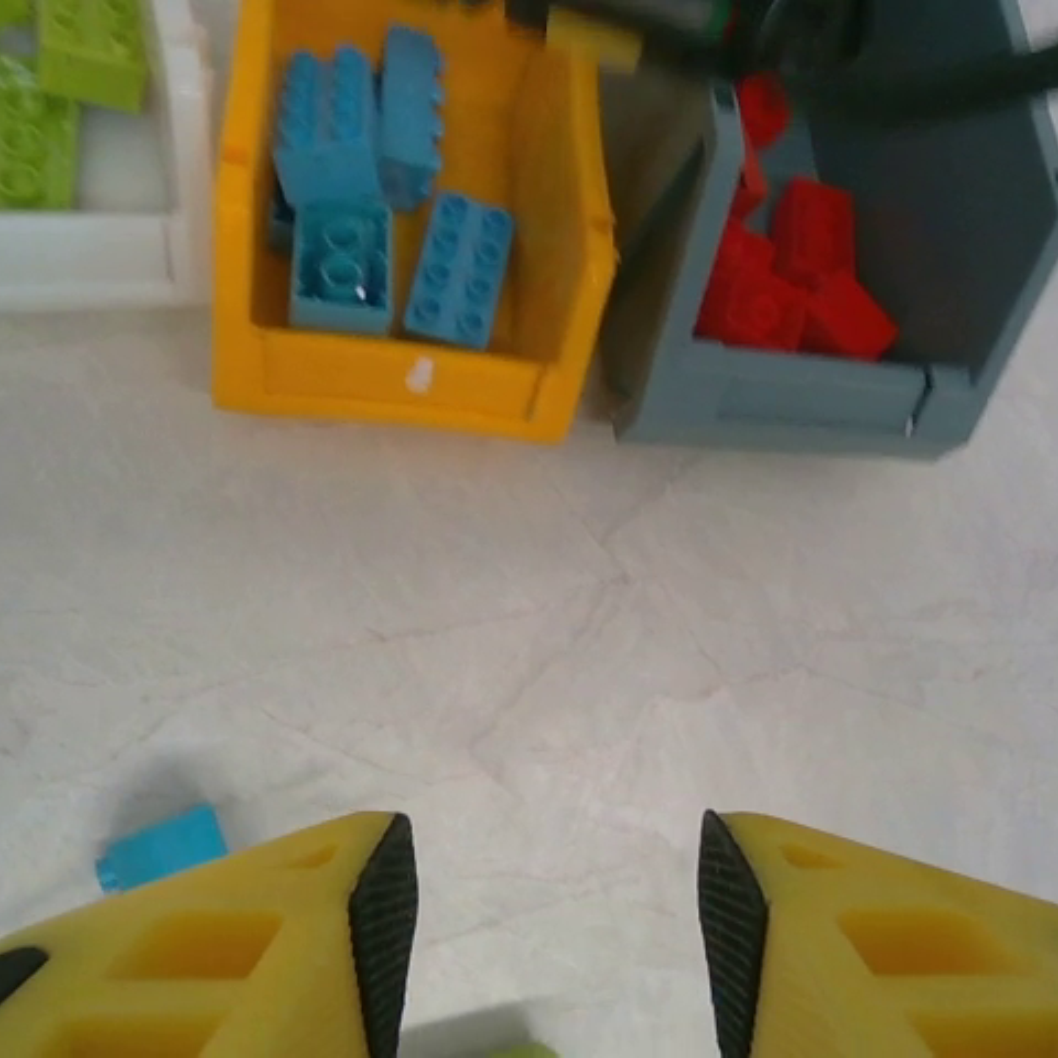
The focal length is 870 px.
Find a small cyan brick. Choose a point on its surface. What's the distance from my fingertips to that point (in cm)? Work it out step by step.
Where the fingertips would meet: at (558, 859), depth ~ 9.3 cm
Small cyan brick: at (159, 849), depth ~ 23.2 cm
Forward = object depth - fingertip depth = 23.2 - 9.3 = 13.9 cm
Right of the fingertips ~ -10.7 cm
Down from the fingertips ~ 5.1 cm
Distance = sqrt(forward**2 + right**2 + down**2) = sqrt(13.9**2 + (-10.7)**2 + 5.1**2) = 18.3 cm
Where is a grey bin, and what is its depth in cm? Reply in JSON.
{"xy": [1006, 265], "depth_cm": 32.7}
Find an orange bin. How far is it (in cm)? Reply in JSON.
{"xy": [411, 393], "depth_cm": 28.8}
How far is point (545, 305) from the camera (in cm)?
31.1
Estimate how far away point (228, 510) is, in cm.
29.2
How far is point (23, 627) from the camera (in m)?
0.261
